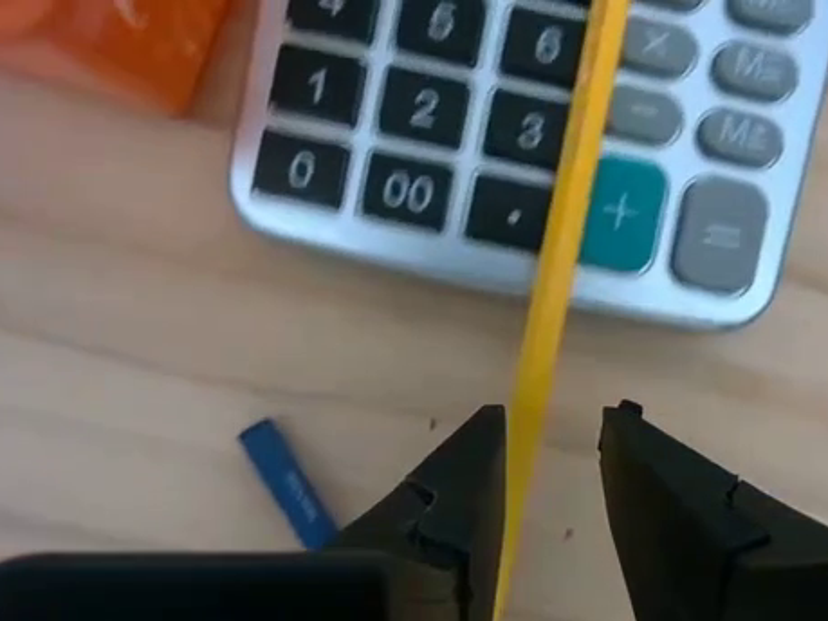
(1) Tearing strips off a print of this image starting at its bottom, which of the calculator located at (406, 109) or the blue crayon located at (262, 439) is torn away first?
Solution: the blue crayon
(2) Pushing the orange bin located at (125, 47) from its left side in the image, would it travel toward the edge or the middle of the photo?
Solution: the middle
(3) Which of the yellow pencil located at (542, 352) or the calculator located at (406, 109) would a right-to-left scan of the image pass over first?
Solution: the yellow pencil
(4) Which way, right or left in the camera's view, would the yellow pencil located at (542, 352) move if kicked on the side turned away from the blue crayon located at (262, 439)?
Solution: left
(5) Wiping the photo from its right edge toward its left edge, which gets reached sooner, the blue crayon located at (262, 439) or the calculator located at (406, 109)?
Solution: the calculator
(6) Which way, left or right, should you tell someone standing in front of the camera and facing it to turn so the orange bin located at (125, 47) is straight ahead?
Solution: right
